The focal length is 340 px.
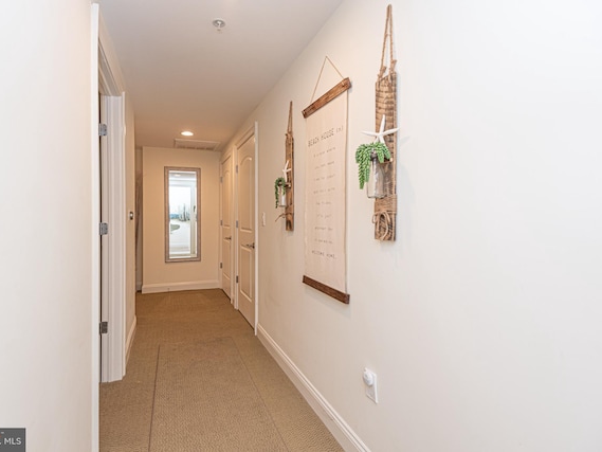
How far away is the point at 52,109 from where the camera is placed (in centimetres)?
107

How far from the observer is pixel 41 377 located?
991 millimetres

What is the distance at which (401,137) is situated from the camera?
4.58 ft

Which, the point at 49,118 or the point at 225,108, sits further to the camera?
the point at 225,108

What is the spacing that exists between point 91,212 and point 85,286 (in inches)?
13.9

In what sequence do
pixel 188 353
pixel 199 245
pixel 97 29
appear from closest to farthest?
pixel 97 29, pixel 188 353, pixel 199 245

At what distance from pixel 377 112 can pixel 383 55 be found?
243 millimetres

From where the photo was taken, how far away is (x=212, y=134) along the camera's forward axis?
4591mm

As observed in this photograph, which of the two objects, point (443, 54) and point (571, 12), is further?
point (443, 54)

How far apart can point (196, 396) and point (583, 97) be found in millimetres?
2478

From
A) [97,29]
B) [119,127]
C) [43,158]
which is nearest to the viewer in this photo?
[43,158]

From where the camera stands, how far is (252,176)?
370 centimetres

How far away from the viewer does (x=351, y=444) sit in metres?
1.72

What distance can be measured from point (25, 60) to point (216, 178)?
4.95 m

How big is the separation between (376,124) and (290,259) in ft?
4.46

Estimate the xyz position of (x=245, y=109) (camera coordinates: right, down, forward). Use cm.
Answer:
(-58, -121, 355)

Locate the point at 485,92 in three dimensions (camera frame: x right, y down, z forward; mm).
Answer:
(550, -399, 1044)

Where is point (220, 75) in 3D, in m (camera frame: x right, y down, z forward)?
(-0.64, -1.19, 2.69)

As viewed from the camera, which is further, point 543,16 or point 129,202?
point 129,202

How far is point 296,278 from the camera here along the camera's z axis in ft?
8.17

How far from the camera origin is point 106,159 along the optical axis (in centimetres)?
245

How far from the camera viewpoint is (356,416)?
1713 mm

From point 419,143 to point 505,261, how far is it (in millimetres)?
536
